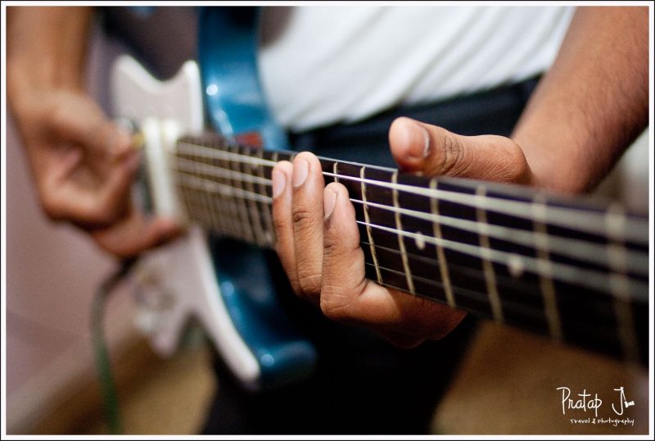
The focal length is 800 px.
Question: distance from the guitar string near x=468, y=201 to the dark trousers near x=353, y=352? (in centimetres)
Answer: approx 23.7 cm

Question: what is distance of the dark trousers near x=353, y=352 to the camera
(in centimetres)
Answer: That's 52.4 cm.

